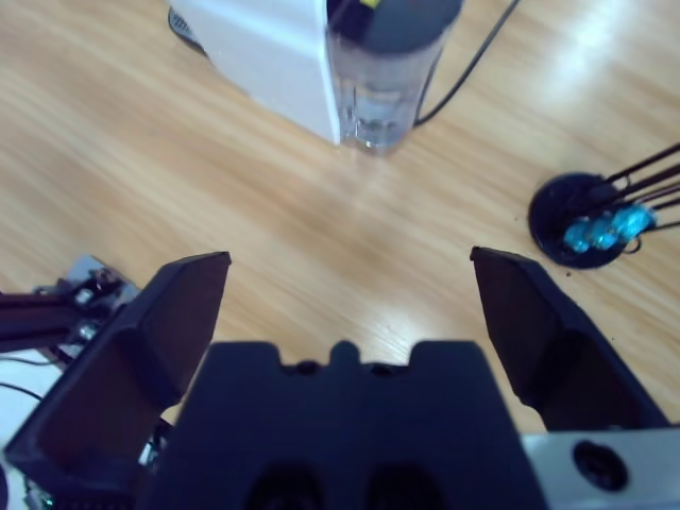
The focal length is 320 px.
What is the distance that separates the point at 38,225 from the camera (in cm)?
38.9

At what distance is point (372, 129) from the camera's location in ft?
1.043

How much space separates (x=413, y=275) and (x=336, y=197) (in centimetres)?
12.9

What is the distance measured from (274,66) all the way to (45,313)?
12.49 inches

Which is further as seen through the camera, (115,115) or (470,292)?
(115,115)

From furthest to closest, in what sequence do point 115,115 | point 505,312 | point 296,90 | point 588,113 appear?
point 115,115 → point 588,113 → point 296,90 → point 505,312

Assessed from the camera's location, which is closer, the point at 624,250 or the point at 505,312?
the point at 505,312

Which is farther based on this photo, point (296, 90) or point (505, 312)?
point (296, 90)

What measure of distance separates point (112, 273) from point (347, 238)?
28.1cm

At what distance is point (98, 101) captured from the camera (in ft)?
1.305

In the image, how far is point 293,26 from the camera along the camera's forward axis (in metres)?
0.220

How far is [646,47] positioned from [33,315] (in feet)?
2.401

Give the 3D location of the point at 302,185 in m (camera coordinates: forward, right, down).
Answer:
(0.376, -0.055, -0.101)

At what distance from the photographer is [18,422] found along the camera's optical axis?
1.221 ft

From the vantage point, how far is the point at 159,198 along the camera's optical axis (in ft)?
1.258

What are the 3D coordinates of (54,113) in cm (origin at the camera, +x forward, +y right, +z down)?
(40.0, -38.5, -20.6)

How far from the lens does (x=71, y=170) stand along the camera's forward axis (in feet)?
1.288

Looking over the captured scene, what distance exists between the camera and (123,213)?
1.262 ft

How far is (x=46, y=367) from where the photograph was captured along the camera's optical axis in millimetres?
375

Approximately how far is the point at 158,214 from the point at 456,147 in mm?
365

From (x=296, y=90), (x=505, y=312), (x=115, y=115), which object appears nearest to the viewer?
(x=505, y=312)

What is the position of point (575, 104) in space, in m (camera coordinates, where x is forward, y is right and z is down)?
(0.366, 0.267, -0.194)

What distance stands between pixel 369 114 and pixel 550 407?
0.281 m
